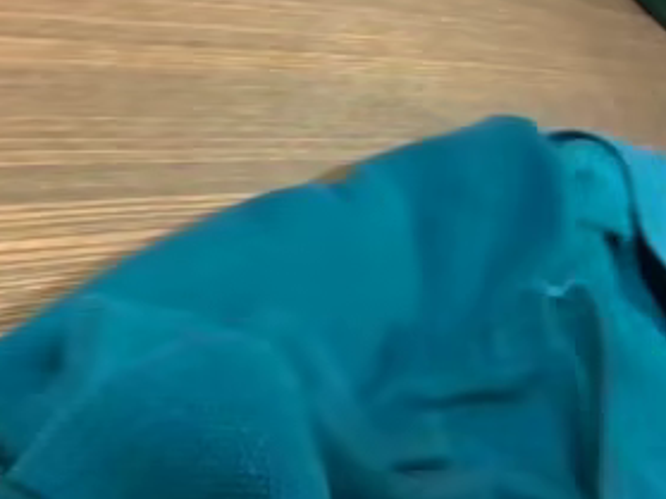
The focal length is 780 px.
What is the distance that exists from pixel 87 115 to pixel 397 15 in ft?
0.564

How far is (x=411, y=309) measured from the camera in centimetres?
27.5

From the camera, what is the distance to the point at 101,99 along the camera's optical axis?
0.907 feet

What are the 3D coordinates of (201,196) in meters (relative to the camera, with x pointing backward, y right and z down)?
(-0.280, -0.048, -0.019)

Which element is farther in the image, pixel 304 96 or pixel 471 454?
pixel 304 96

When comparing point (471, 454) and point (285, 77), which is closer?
point (471, 454)

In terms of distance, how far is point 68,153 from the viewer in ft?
0.854

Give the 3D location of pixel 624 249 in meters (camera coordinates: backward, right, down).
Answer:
(-0.337, 0.122, 0.000)

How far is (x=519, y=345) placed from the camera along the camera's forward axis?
0.887 feet

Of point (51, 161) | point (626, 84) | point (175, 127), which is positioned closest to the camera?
point (51, 161)

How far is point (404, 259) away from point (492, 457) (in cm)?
7.7

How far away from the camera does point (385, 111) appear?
348mm

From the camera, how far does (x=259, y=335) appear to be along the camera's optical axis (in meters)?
0.237

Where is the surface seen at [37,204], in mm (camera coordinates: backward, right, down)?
(-247, -97, -15)

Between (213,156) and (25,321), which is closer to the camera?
(25,321)

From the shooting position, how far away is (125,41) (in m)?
0.292

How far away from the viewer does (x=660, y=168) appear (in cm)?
36.0

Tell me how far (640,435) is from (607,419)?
2.2cm

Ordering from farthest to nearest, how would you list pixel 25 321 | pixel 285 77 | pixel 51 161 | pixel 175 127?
pixel 285 77, pixel 175 127, pixel 51 161, pixel 25 321

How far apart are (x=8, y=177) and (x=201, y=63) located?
9.5cm

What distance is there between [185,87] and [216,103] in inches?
0.53

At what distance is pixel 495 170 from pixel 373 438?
12.4 cm

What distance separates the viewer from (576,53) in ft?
1.454
